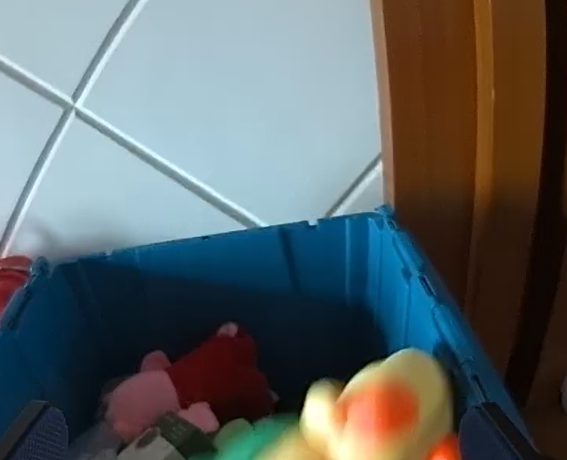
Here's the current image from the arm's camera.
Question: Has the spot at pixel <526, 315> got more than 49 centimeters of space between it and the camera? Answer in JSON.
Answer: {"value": true}

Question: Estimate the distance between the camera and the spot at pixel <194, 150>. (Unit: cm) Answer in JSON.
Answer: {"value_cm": 63.9}

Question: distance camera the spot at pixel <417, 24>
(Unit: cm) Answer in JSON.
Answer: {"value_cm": 53.3}

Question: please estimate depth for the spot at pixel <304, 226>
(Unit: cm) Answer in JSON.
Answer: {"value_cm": 52.7}

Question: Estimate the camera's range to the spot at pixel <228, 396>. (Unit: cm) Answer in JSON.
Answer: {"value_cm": 48.6}

